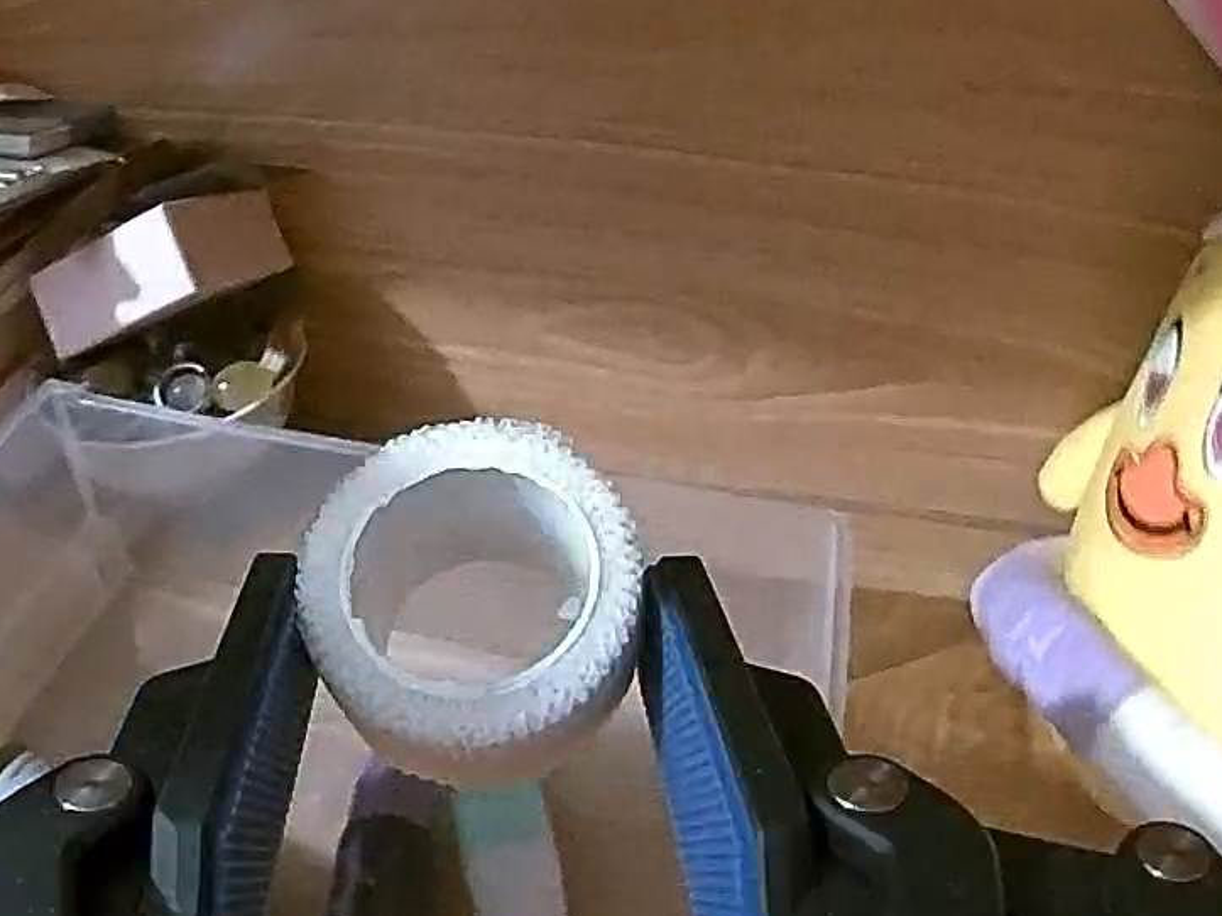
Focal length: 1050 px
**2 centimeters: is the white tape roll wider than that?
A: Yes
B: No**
A

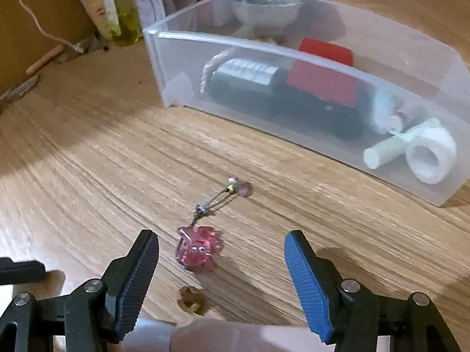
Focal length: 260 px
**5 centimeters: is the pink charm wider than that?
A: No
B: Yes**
A

